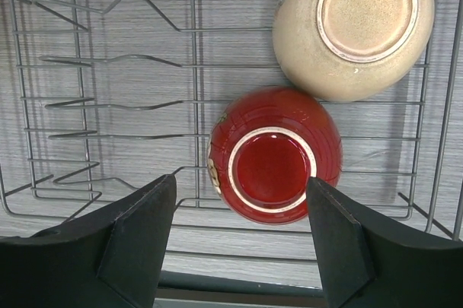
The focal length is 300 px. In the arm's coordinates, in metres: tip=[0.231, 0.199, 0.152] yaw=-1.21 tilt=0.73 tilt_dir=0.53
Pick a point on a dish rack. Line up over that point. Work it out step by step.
Dish rack: pixel (196, 43)
Where the gripper would land: (251, 163)
Gap right in the picture ≈ -0.062 m
Gap up in the picture ≈ 0.093 m
Picture right, in the arm's axes = (cos(yaw), sin(yaw)) = (cos(-1.21), sin(-1.21)) = (0.353, -0.936)
Picture up, in the arm's axes = (-sin(yaw), cos(yaw)) = (0.936, 0.353)
Move = gap right × picture right + gap up × picture up = -0.062 × (0.353, -0.936) + 0.093 × (0.936, 0.353) = (0.065, 0.091) m
Target = tip + move = (0.231, 0.199) + (0.065, 0.091) = (0.296, 0.290) m
Length of the move = √(0.065² + 0.091²) = 0.112 m
Lined up before the move (within 0.02 m)? 0.112 ≥ 0.02, so no
